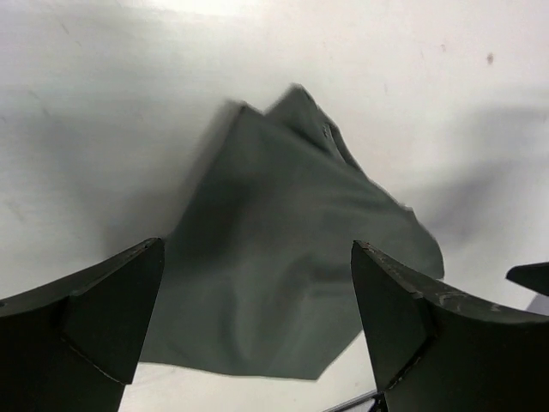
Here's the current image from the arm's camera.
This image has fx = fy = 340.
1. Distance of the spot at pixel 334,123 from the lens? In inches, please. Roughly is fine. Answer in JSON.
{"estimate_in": 9}
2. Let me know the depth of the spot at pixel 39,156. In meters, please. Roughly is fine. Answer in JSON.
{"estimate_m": 0.17}
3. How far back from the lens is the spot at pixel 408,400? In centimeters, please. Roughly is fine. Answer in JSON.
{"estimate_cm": 9}
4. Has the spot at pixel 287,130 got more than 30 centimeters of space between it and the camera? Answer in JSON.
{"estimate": false}
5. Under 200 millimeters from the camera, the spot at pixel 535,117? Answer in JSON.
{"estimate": false}
